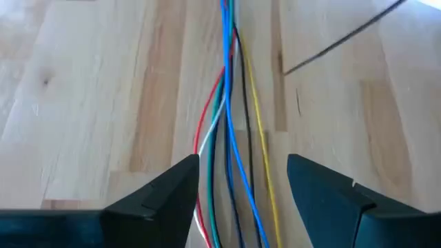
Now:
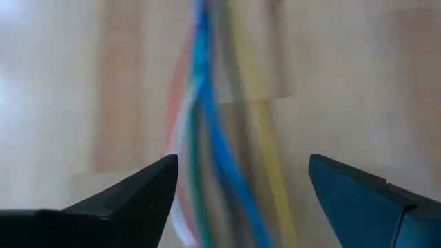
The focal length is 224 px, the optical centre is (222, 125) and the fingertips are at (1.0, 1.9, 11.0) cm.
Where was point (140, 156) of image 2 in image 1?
[167, 161]
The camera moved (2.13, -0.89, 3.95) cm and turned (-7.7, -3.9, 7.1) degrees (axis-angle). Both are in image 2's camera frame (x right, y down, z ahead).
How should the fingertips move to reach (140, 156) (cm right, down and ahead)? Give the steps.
Match in image 1: (167, 161)
Lens distortion: small
Corrected for the turn = (167, 161) rotated by (7.7, 3.9, -7.1) degrees = (186, 136)
Shift in x = 186 - 140 = 46 px
Pixels from centre = 186 - 222 = -36 px
Depth = (focal length × move right - pixels from centre × move ahead) / shift = (224 × 2.13 - (-36) × 3.95) / 46 = (477.12 - (-142.2)) / 46 = 619.32 / 46 = 13.5 cm
Right of the camera = (x - centre x) × depth / focal length = (140 - 222) × 13.5 / 224 = -4.9 cm
Down from the camera = (y - centre y) × depth / focal length = (156 - 125) × 13.5 / 224 = 1.9 cm
From the fingertips = (right, down, depth) - fingertips = (-4.9, 1.9, 13.5) - (1.0, 1.9, 11.0) = (-5.9, 0.0, 2.5) cm
Is that point where the fingertips would close? no
